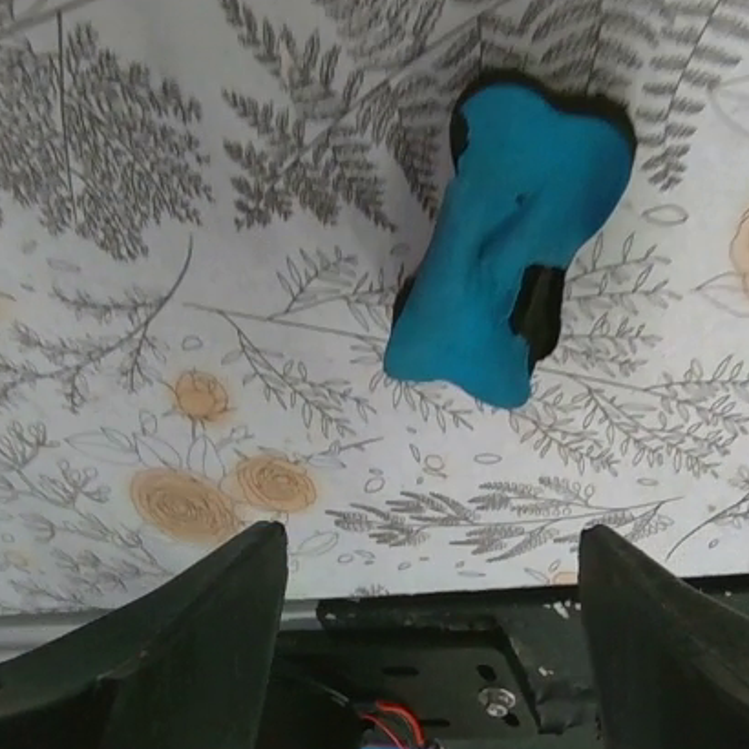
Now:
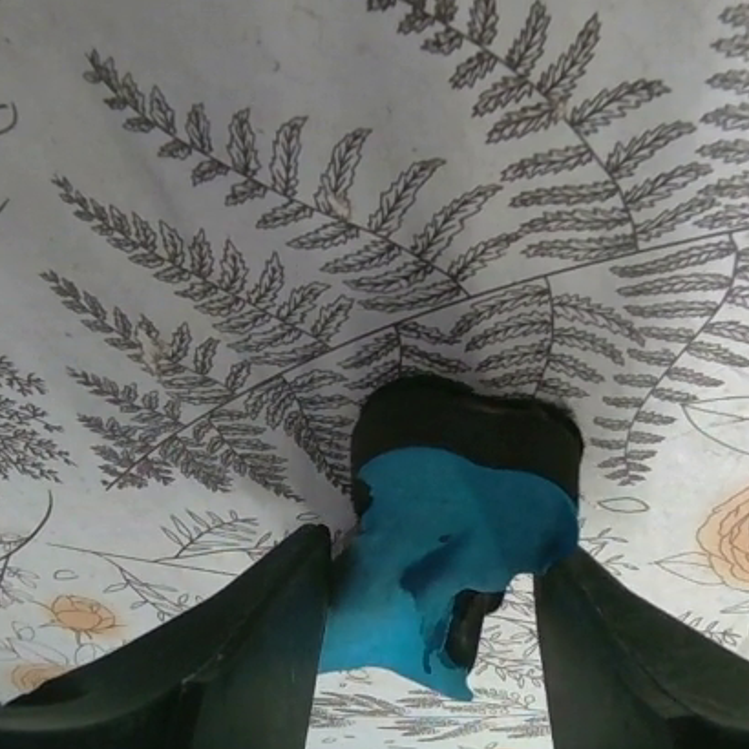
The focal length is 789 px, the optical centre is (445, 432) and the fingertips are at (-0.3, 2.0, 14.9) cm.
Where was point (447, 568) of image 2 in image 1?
[520, 231]
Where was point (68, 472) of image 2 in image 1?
[209, 211]
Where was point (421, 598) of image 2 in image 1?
[494, 267]
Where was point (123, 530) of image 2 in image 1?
[246, 281]
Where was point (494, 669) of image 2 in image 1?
[557, 448]
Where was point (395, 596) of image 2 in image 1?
[470, 277]
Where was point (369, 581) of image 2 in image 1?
[449, 255]
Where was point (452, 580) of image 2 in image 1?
[523, 245]
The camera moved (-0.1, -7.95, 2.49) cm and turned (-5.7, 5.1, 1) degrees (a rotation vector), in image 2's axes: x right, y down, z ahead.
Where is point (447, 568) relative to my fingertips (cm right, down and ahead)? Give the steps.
In image 1: (520, 231)
Lens distortion: small
Corrected for the turn = (520, 231) rotated by (5.7, -5.1, -1) degrees = (446, 145)
Shift in y = 145 − 568 = -423 px
Pixels from centre = 145 − 432 = -287 px
Depth = (focal length × move down − pixels from centre × move ahead) / shift = (789 × (-7.95) − (-287) × 2.49) / (-423) = (-6272.55 − (-714.63)) / (-423) = -5557.92 / (-423) = 13.1 cm
Right of the camera = (x − centre x) × depth / focal length = (447 − 445) × 13.1 / 789 = 0.0 cm
Down from the camera = (y − centre y) × depth / focal length = (568 − 432) × 13.1 / 789 = 2.3 cm
From the fingertips = (right, down, depth) − fingertips = (0.0, 2.3, 13.1) − (-0.3, 2.0, 14.9) = (0.3, 0.3, -1.8) cm
Would the fingertips close on that exact spot? maybe
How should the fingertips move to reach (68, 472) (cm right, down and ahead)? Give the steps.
In image 1: (209, 211)
Lens distortion: small
Corrected for the turn = (209, 211) rotated by (5.7, -5.1, -1) degrees = (116, 120)
Shift in y = 120 − 472 = -352 px
Pixels from centre = 120 − 432 = -312 px
Depth = (focal length × move down − pixels from centre × move ahead) / shift = (789 × (-7.95) − (-312) × 2.49) / (-352) = (-6272.55 − (-776.88)) / (-352) = -5495.67 / (-352) = 15.6 cm
Right of the camera = (x − centre x) × depth / focal length = (68 − 445) × 15.6 / 789 = -7.5 cm
Down from the camera = (y − centre y) × depth / focal length = (472 − 432) × 15.6 / 789 = 0.8 cm
From the fingertips = (right, down, depth) − fingertips = (-7.5, 0.8, 15.6) − (-0.3, 2.0, 14.9) = (-7.2, -1.2, 0.7) cm
Would the fingertips close on that exact spot? no
